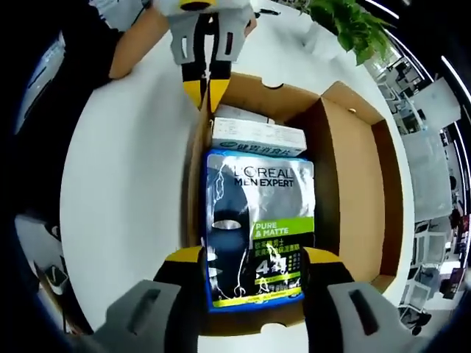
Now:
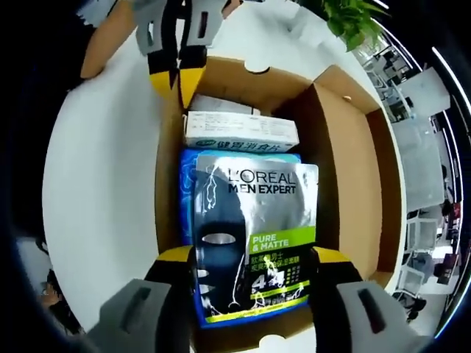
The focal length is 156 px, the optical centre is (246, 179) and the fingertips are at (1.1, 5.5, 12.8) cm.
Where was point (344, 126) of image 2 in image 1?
[348, 135]
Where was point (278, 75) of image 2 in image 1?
[290, 90]
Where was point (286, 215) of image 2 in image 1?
[285, 206]
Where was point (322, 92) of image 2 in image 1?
[329, 105]
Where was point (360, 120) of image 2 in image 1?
[365, 130]
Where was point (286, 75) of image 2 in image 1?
[297, 90]
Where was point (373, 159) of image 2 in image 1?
[377, 167]
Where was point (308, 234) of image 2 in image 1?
[306, 224]
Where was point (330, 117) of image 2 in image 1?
[334, 127]
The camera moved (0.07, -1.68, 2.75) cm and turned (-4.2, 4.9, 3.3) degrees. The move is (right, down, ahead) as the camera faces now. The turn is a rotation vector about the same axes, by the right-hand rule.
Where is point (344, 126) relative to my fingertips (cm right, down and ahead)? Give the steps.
Same point in image 1: (348, 135)
Lens distortion: too large to triangulate
Depth ≈ 16.6 cm
Right of the camera ≈ 12.8 cm
Down from the camera ≈ -7.0 cm
Offset = (right, down, depth) − fingertips = (12.8, -7.0, 16.6) − (1.1, 5.5, 12.8) = (11.7, -12.5, 3.8) cm
Between the fingers? no
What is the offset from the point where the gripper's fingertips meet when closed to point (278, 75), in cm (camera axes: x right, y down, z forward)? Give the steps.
Same point in image 1: (290, 90)
Lens distortion: too large to triangulate
Depth ≈ 14.8 cm
Right of the camera ≈ 3.7 cm
Down from the camera ≈ -12.1 cm
Offset = (right, down, depth) − fingertips = (3.7, -12.1, 14.8) − (1.1, 5.5, 12.8) = (2.6, -17.6, 2.0) cm
Between the fingers? no
